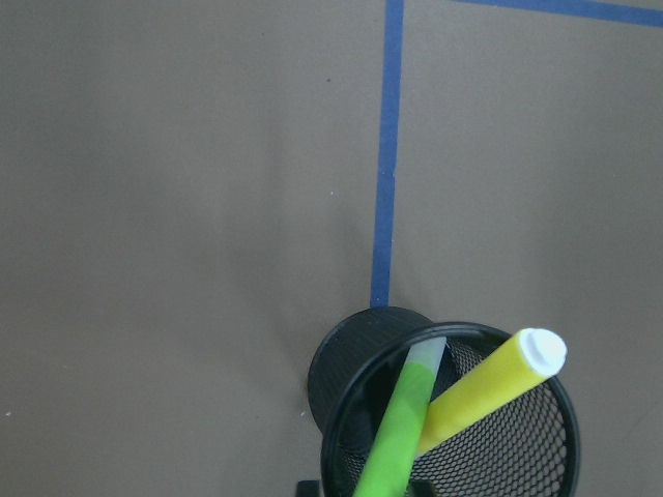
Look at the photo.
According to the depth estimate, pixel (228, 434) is 24 centimeters from the camera.
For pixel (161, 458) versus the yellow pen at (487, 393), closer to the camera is the yellow pen at (487, 393).
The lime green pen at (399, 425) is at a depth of 17 centimeters.
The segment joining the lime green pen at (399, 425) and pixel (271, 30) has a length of 20 centimeters.
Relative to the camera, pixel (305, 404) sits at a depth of 25 centimeters.
